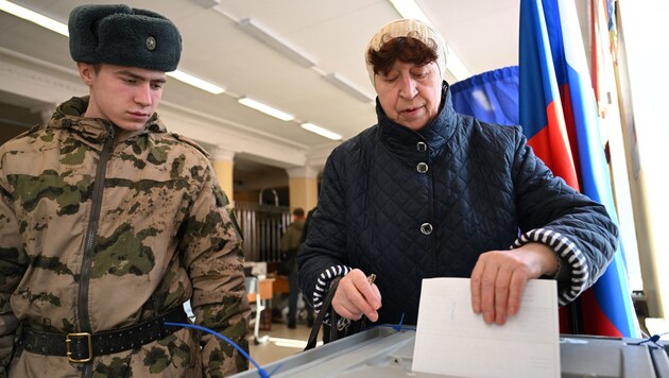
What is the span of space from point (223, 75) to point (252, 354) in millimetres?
3293

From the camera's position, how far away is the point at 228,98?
6.49m

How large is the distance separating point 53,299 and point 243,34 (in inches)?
159

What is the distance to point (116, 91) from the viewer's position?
42.0 inches

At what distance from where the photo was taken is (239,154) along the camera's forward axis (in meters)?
8.95

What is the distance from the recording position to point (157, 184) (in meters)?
1.07

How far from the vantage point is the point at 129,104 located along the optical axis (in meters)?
1.07

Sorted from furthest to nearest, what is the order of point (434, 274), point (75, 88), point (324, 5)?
point (75, 88), point (324, 5), point (434, 274)

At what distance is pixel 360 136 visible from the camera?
1151mm

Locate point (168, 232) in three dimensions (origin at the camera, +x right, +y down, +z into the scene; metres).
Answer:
(-0.39, 0.10, 1.05)

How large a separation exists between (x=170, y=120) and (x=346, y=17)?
3.79m

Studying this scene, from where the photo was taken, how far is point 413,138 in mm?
1012

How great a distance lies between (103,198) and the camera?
3.32ft

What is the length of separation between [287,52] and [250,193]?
9.17 meters

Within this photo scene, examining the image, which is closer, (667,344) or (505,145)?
(667,344)

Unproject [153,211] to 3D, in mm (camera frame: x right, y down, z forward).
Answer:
(-417, 53, 1046)

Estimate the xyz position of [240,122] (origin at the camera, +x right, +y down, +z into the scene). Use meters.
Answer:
(-1.61, -1.14, 7.79)

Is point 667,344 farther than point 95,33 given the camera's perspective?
No

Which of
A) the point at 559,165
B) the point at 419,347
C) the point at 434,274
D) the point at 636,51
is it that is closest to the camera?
the point at 419,347

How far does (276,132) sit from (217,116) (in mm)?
1451

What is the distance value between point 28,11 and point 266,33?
2.05 metres

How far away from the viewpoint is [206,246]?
43.2 inches

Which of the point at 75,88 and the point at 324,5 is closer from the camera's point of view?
the point at 324,5
